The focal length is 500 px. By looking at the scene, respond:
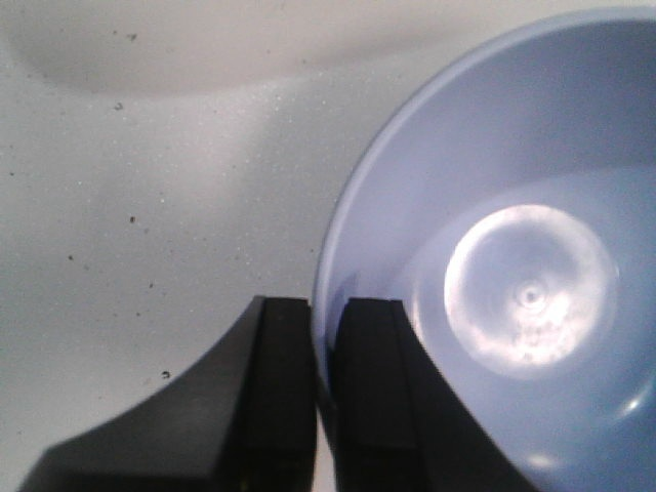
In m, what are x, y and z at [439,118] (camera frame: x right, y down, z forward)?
(0.027, -0.026, 0.123)

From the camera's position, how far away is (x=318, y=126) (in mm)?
165

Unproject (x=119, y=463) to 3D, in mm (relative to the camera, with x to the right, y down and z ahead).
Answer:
(-25, 29, 61)

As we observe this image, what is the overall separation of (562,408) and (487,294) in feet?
0.138

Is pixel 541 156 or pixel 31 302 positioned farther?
pixel 31 302

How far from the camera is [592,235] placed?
15.9 centimetres

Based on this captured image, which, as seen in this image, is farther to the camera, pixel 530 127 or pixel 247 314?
pixel 530 127

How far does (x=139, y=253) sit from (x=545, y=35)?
133 millimetres

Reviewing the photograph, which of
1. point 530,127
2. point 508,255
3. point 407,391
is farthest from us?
point 508,255

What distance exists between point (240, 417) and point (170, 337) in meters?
0.102

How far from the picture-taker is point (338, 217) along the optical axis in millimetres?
118

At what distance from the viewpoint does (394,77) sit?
16.4 cm

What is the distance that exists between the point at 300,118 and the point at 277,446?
11.5cm

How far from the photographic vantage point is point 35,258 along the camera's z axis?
6.60 inches

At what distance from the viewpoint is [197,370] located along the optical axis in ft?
0.278

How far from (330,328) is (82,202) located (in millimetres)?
103

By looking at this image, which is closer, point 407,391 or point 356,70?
point 407,391

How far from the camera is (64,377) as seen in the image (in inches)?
6.60

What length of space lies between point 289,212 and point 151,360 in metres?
0.067

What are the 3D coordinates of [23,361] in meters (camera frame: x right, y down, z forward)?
(-0.101, 0.046, 0.168)

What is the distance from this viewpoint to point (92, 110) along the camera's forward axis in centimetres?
16.7

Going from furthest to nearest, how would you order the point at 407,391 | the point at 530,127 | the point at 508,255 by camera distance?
the point at 508,255, the point at 530,127, the point at 407,391

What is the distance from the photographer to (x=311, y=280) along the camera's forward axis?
0.543 feet
